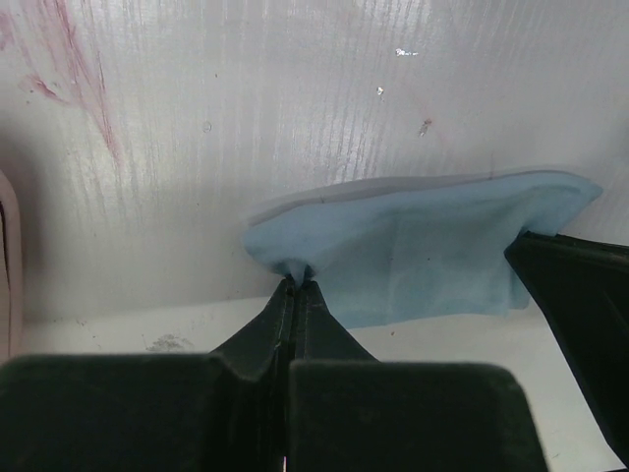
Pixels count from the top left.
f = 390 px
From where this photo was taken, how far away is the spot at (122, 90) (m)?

Roughly 0.106 m.

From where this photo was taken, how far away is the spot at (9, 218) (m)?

Roughly 0.104 m.

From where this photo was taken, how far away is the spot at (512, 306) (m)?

Roughly 0.177 m.

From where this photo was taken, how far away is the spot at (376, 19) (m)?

Roughly 0.109 m.

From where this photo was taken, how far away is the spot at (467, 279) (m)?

Roughly 0.166 m.

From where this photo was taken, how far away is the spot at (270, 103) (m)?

Roughly 0.115 m.

